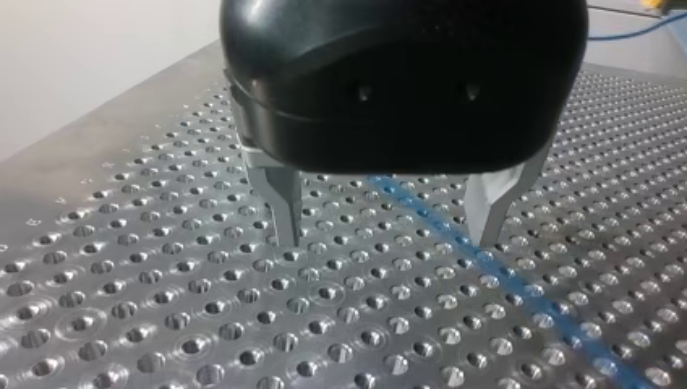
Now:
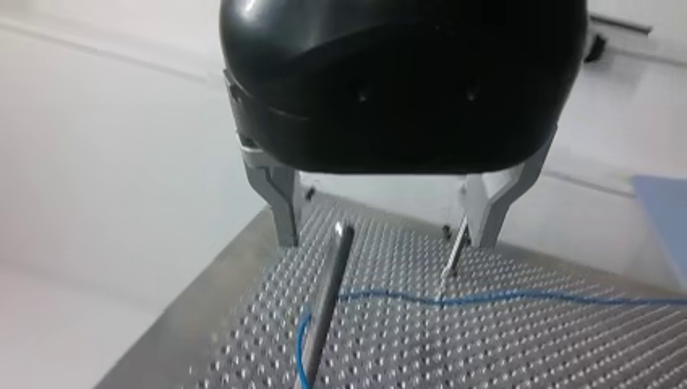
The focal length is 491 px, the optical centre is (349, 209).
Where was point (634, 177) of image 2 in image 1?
out of view
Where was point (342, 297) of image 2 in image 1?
hidden
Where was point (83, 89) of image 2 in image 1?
out of view
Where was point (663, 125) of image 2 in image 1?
out of view
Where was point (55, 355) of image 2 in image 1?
hidden
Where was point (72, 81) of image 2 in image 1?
out of view
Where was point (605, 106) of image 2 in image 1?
out of view
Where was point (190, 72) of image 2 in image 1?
out of view
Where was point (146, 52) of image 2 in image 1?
out of view
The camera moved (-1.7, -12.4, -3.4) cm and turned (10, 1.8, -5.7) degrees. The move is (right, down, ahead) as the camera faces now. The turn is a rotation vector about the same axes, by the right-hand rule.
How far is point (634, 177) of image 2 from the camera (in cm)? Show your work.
Same point in image 1: out of view, so can't triangulate
Depth ≈ 121.9 cm
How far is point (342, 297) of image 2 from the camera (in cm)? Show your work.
Same point in image 1: hidden, so can't triangulate
Depth ≈ 48.9 cm
